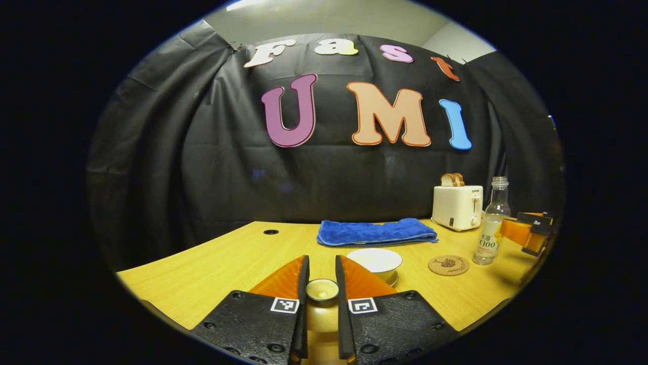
the point at (436, 266) camera distance (millimetres): 216
3D dist the point at (436, 266) to the point at (438, 287) (millimetres): 75
camera range to the point at (326, 138) (millimetres): 567
farther of the point at (438, 287) and the point at (437, 129): point at (437, 129)
depth of the point at (352, 290) (millimetres): 75
lens-to-point at (338, 203) distance (millimetres): 608
the point at (241, 232) depth (millimetres): 477
range the point at (326, 138) to the point at (352, 290) (millimetres): 560
